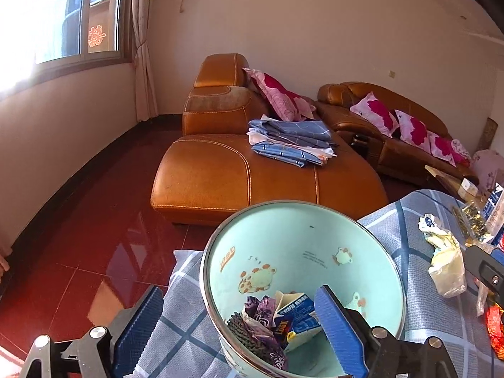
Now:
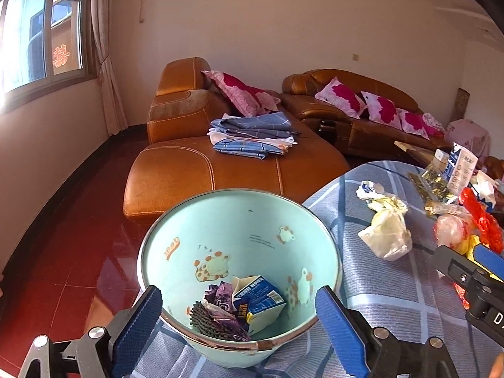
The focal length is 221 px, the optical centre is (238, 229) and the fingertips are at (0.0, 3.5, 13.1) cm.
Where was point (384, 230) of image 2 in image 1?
[450, 270]
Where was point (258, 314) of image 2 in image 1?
[300, 334]
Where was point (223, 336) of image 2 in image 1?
[258, 352]
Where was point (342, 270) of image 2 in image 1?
[406, 303]
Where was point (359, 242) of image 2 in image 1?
[422, 277]
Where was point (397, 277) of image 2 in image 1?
[449, 313]
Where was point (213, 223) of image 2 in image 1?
[269, 235]
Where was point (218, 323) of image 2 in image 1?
[255, 339]
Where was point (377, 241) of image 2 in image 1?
[443, 280]
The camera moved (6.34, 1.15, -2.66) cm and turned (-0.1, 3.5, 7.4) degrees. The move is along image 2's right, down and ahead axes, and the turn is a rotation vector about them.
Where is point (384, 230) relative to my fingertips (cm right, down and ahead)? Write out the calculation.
Match in image 1: (450, 270)
Lens distortion: too large to triangulate
Depth ≈ 17.5 cm
Right of the camera ≈ 13.7 cm
Down from the camera ≈ 0.1 cm
Offset = (right, down, depth) − fingertips = (13.7, 0.1, 17.5) − (0.0, 3.5, 13.1) = (13.7, -3.4, 4.4) cm
Between the fingers? no
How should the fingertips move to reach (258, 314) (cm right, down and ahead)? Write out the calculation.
Match in image 1: (300, 334)
Lens distortion: too large to triangulate
Depth ≈ 32.8 cm
Right of the camera ≈ 3.1 cm
Down from the camera ≈ 13.3 cm
Offset = (right, down, depth) − fingertips = (3.1, 13.3, 32.8) − (0.0, 3.5, 13.1) = (3.1, 9.8, 19.7) cm
Between the fingers? no
